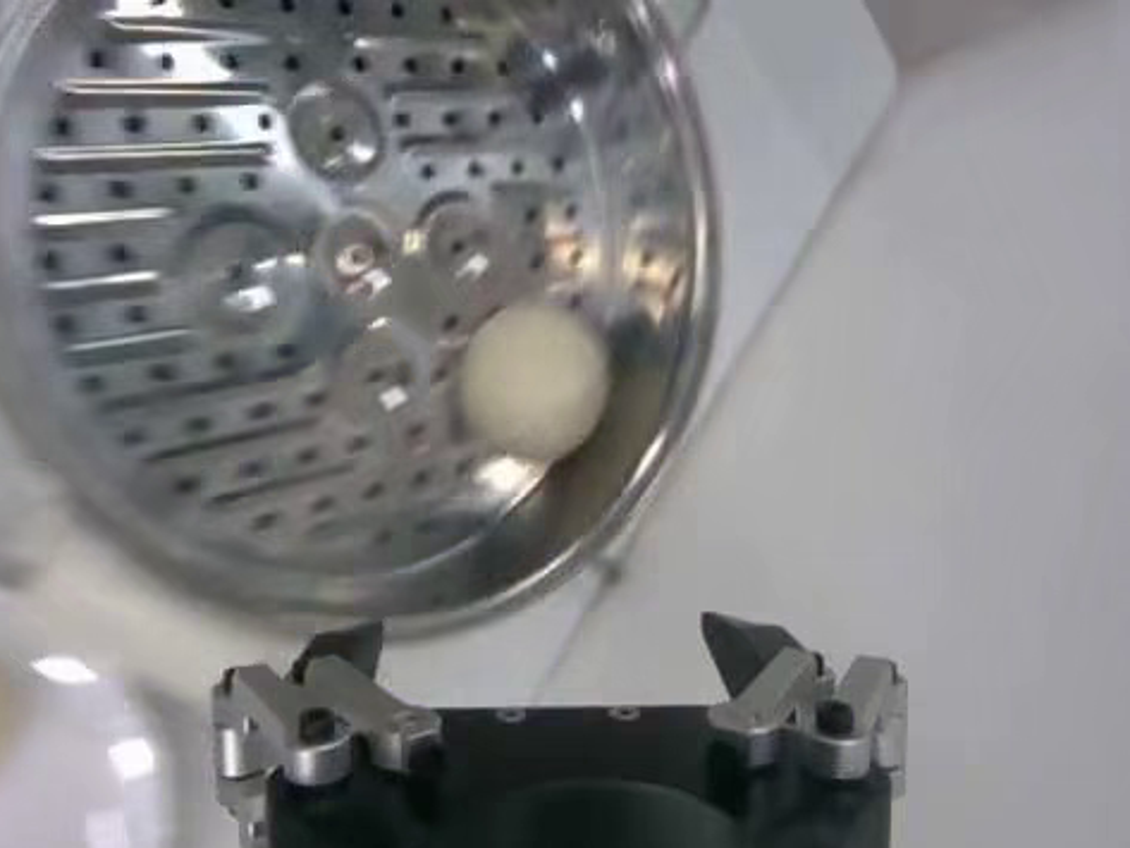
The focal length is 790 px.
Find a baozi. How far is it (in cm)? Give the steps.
Position in the image: (531, 385)
Opposite edges: (511, 452), (559, 307)
Size in pixels = √((559 - 511)² + (452 - 307)²) = 153 px
Physical size ≈ 7.4 cm
Distance from the camera = focal length · physical size / size in pixels = 790 · 7.4 / 153 = 38.2 cm
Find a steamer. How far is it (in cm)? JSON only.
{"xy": [103, 146], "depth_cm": 29.0}
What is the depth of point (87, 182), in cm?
28.8
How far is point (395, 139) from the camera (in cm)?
34.8
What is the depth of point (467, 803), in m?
0.140
